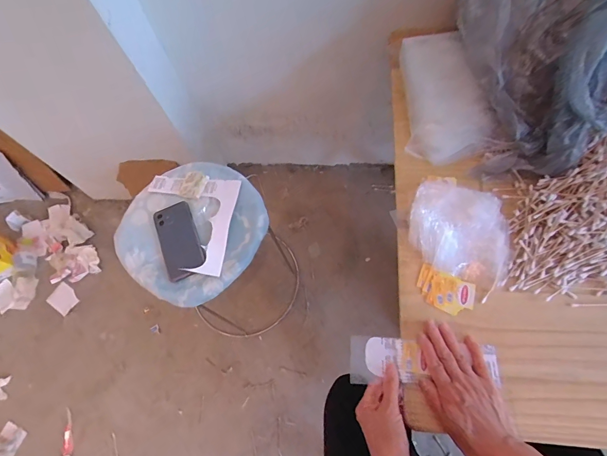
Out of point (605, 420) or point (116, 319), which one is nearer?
point (605, 420)

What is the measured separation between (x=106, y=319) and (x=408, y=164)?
102.7cm

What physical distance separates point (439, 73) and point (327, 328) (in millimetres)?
727

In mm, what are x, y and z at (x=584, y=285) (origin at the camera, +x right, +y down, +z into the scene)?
(404, 83, 489)

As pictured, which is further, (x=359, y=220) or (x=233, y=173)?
(x=359, y=220)

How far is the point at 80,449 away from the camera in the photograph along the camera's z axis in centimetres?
93.1

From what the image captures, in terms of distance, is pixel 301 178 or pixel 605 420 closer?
pixel 605 420

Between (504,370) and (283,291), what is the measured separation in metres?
0.697

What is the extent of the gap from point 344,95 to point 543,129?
24.01 inches

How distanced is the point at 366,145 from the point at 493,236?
666 mm

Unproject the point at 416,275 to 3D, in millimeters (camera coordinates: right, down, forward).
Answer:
(175, 73, 527)

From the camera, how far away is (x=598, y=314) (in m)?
0.472

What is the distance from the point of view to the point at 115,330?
1.067 metres

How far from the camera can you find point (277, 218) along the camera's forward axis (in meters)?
1.172

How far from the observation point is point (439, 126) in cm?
57.7

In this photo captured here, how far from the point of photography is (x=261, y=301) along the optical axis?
106.0cm

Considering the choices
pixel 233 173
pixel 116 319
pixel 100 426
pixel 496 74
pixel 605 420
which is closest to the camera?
pixel 605 420

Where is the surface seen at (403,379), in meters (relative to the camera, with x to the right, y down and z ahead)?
(0.137, 0.207, 0.465)

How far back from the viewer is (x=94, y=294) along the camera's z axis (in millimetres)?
1117

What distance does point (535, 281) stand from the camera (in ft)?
1.638

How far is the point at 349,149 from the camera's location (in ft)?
3.807

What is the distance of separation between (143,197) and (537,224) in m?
0.738

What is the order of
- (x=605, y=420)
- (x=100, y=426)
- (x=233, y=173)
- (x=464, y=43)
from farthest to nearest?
(x=100, y=426)
(x=233, y=173)
(x=464, y=43)
(x=605, y=420)
